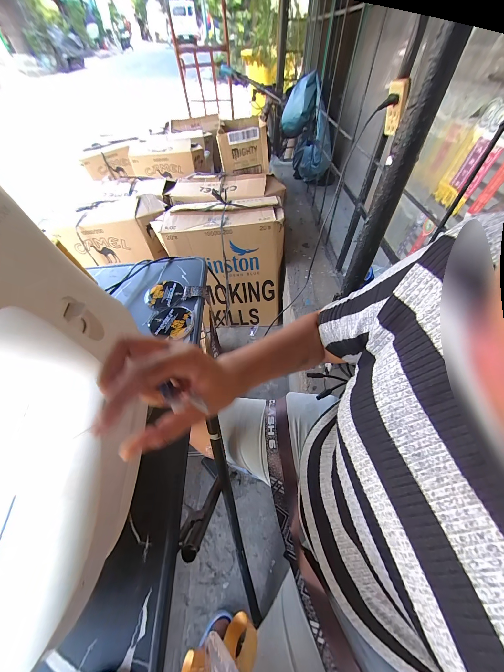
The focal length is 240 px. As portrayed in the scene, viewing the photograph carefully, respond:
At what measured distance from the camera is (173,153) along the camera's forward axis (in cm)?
160.5

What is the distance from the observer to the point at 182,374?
188mm

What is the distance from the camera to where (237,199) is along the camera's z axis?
3.384ft

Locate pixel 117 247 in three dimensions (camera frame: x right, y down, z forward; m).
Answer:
(-0.603, -0.399, 1.060)

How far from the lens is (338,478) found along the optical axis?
0.874 feet

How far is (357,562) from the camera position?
25.0cm

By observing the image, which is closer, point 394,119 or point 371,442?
point 371,442

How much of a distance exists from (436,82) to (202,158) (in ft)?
5.968

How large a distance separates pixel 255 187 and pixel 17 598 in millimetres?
1207

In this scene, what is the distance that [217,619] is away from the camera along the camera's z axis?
0.634m

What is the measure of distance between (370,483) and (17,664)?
0.261m

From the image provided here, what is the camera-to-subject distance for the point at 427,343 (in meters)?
0.185

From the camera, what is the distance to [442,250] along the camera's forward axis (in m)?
0.187

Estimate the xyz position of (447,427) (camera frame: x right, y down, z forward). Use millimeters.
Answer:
(137, 64, 165)

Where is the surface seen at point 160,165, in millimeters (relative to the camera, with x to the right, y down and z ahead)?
(-645, -1202, 1667)

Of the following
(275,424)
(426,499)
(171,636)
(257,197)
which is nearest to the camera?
(426,499)

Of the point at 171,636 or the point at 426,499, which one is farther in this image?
the point at 171,636

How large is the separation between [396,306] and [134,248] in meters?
1.140

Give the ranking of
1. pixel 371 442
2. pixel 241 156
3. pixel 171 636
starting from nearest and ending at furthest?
1. pixel 371 442
2. pixel 171 636
3. pixel 241 156

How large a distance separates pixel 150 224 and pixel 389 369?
42.87 inches

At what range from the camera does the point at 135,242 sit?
1043 millimetres

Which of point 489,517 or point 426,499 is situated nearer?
point 489,517

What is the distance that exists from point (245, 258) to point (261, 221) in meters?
0.159
